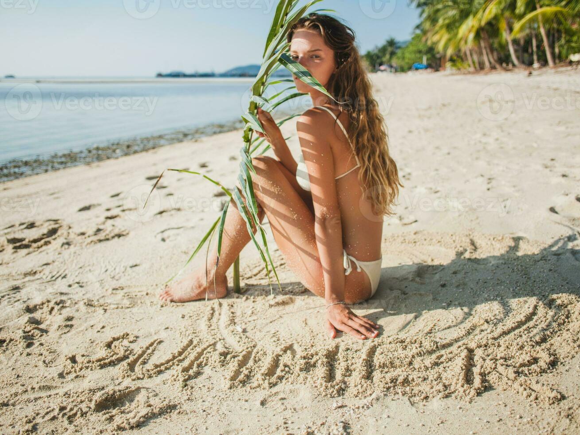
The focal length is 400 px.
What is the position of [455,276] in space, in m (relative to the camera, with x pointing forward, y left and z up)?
(2.05, -0.85, -0.30)

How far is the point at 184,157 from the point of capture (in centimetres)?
613

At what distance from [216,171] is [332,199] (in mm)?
3138

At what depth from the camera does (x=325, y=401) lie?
135cm

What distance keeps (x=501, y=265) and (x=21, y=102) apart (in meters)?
22.6

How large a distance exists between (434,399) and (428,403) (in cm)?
3

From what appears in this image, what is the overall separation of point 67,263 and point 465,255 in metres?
2.40

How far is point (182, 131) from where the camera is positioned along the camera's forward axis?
9626 mm

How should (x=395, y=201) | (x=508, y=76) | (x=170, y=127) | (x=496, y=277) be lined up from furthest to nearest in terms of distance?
1. (x=508, y=76)
2. (x=170, y=127)
3. (x=395, y=201)
4. (x=496, y=277)

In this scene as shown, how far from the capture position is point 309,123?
5.15 feet

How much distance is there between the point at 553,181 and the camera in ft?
9.64

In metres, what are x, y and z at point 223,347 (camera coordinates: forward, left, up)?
(1.67, 0.28, -0.54)

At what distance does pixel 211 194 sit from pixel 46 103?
17469 mm

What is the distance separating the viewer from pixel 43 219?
3405 mm

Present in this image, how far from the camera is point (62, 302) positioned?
6.73 ft

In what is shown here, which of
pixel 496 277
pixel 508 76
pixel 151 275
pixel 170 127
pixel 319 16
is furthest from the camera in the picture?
pixel 508 76

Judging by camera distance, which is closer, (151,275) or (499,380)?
(499,380)

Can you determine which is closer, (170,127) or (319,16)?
(319,16)

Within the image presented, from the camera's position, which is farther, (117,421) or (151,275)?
(151,275)

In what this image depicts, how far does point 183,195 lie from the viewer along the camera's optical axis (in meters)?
3.71

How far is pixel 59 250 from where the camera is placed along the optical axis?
274 cm

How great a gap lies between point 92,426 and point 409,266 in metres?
1.63

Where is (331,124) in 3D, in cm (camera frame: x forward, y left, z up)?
(159, -16, 37)
